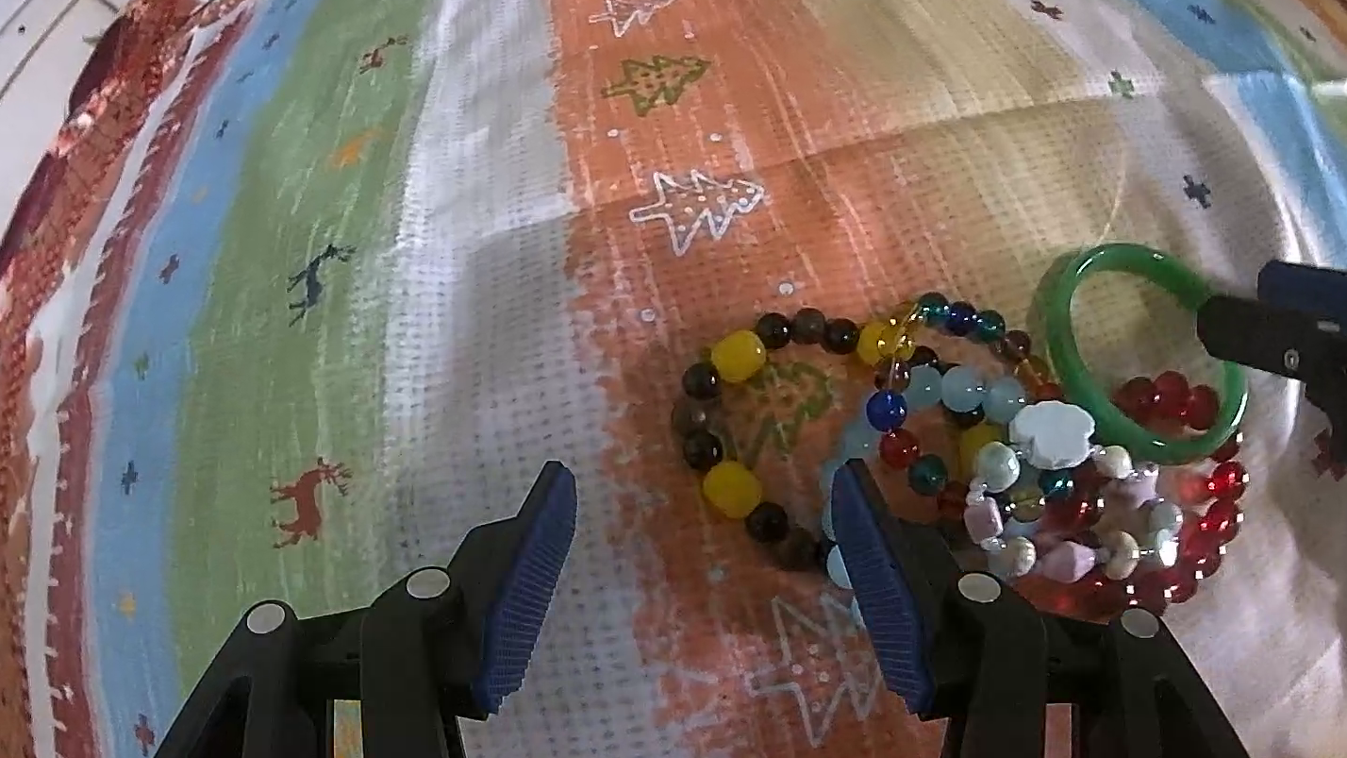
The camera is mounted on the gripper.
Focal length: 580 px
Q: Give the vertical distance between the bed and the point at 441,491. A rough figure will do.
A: Relative to the bed, the height of the point at 441,491 is 0 cm.
